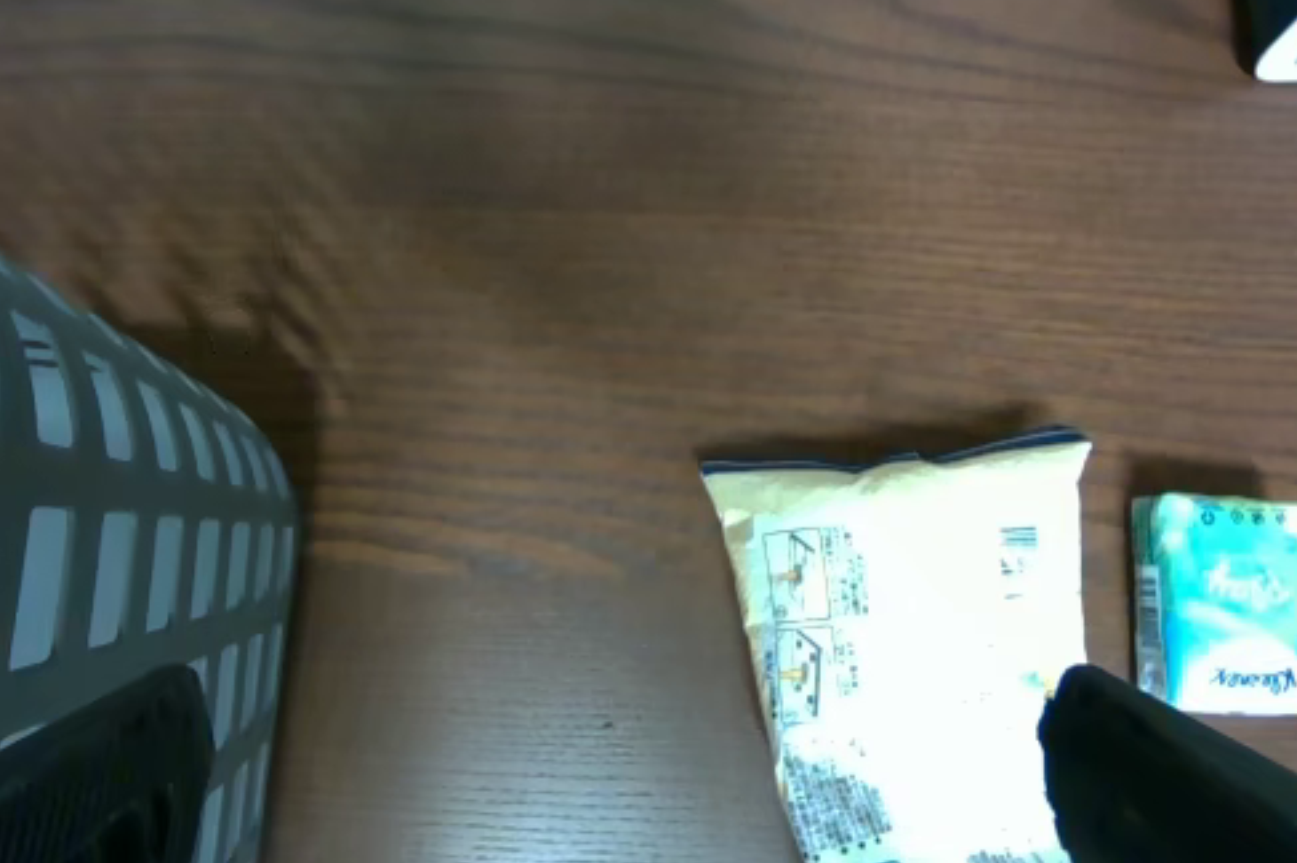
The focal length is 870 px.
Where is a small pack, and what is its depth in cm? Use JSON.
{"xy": [1226, 632], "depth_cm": 29.1}
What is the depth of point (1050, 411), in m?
0.333
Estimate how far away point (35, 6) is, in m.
0.355
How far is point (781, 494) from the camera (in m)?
0.300
